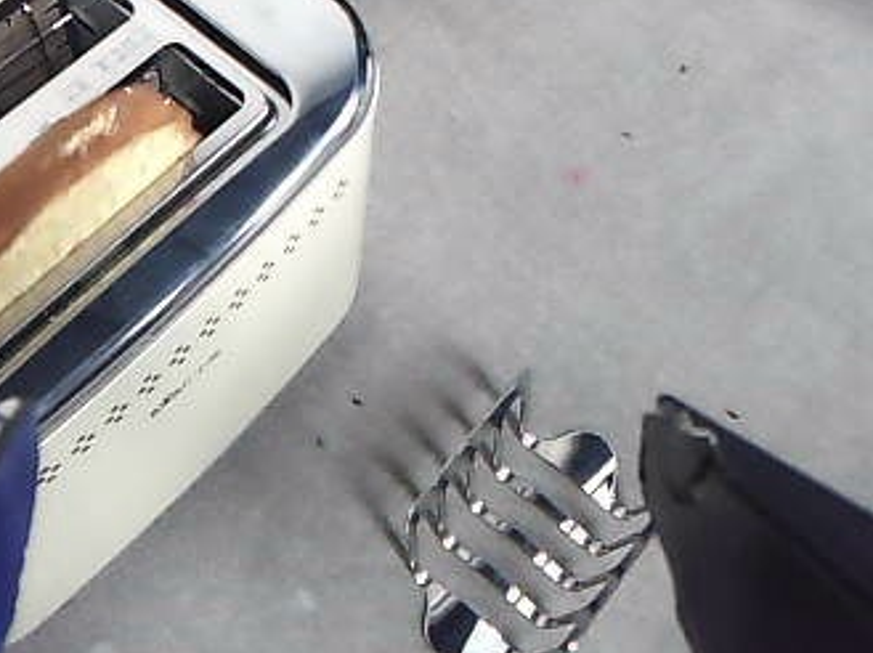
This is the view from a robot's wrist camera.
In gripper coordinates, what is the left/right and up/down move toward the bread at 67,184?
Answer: 7.5 centimetres to the left, 3.9 centimetres down
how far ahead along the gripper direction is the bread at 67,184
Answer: 19.1 centimetres
